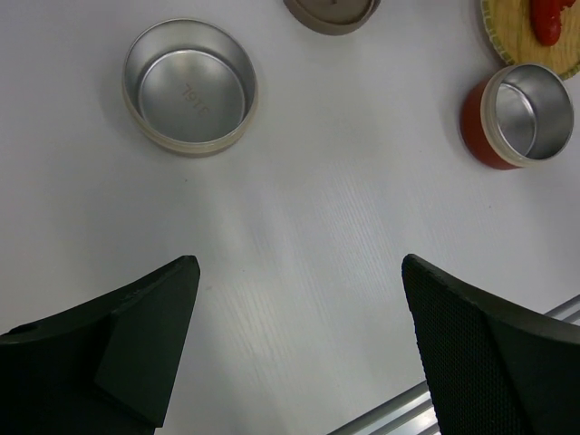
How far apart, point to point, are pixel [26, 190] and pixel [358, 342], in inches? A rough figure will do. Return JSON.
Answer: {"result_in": 14}
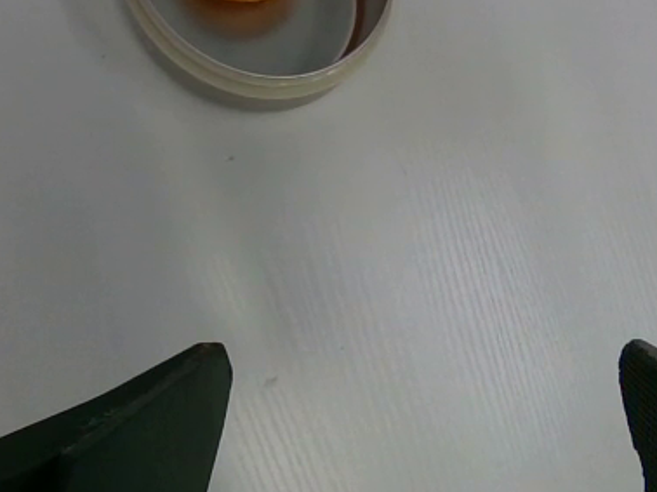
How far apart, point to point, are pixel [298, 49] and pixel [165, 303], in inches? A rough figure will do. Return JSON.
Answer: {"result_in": 5}
